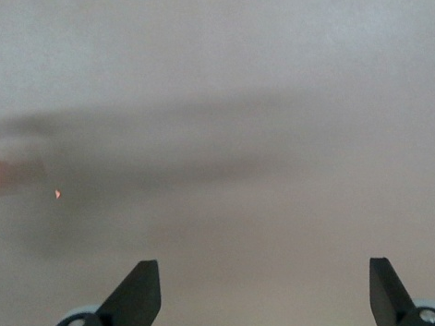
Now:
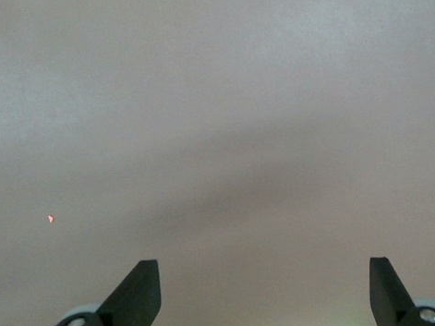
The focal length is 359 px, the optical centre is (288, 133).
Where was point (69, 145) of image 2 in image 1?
[87, 122]
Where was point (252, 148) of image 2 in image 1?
[280, 159]
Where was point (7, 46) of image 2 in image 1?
[38, 6]
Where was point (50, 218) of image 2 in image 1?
[57, 194]
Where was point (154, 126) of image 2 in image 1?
[181, 119]
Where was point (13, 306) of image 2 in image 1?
[2, 275]
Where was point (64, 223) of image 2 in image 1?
[68, 202]
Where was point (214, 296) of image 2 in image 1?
[211, 301]
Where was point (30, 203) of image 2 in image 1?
[36, 175]
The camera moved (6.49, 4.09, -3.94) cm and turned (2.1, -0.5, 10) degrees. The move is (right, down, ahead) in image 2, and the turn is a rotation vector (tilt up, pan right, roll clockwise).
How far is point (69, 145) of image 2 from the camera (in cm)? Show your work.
Same point in image 1: (87, 122)
Lens distortion: small
Without the rotation = (87, 122) rotated by (-2.1, 0.5, -10) degrees = (93, 170)
Parallax in y = 170 − 145 = 25 px
Pixels from centre = 170 − 133 = 37 px
Depth = (focal length × move down − pixels from centre × move ahead) ÷ parallax = (359 × 4.09 − 37 × (-3.94)) ÷ 25 = (1468.31 − (-145.78)) ÷ 25 = 1614.09 ÷ 25 = 64.6 cm
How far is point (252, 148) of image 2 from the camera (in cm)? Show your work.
Same point in image 1: (280, 159)
Lens distortion: small
Without the rotation = (280, 159) rotated by (-2.1, 0.5, -10) degrees = (289, 173)
Parallax in x = 289 − 252 = 37 px
Pixels from centre = 289 − 288 = 1 px
Depth = (focal length × move right − pixels from centre × move ahead) ÷ parallax = (359 × 6.49 − 1 × (-3.94)) ÷ 37 = (2329.91 − (-3.94)) ÷ 37 = 2333.85 ÷ 37 = 63.1 cm
